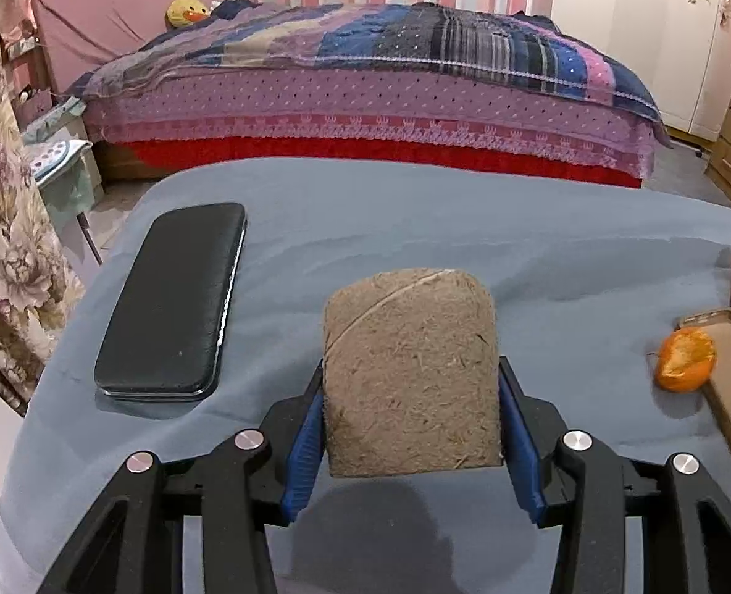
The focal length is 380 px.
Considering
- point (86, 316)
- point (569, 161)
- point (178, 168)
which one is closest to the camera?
point (86, 316)

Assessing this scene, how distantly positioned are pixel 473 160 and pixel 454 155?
0.06 meters

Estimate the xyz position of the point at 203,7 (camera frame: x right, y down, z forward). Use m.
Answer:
(-1.026, -1.655, 1.614)

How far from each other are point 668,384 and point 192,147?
136.1 cm

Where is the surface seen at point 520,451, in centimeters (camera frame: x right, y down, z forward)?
(3.4, 3.5, 7.6)

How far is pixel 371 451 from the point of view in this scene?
0.295ft

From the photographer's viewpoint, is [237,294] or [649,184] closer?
[237,294]

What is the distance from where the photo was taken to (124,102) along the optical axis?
104.4cm

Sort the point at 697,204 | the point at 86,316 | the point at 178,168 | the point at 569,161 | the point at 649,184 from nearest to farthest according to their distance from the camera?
the point at 86,316
the point at 697,204
the point at 569,161
the point at 178,168
the point at 649,184

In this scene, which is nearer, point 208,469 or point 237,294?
point 208,469

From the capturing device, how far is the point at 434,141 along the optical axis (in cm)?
99.0

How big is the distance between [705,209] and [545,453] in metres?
0.40

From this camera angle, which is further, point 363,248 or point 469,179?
point 469,179

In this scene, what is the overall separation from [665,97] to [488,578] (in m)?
2.82

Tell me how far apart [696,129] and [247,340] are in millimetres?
3007

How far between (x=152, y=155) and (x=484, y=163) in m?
1.17

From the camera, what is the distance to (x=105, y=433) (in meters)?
0.16

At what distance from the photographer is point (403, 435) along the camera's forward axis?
89 millimetres

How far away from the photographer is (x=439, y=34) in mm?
863

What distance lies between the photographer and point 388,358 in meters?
0.10

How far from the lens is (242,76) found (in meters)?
0.95

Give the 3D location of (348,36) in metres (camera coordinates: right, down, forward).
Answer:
(-0.070, -0.739, 0.906)

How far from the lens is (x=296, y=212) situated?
0.28 metres
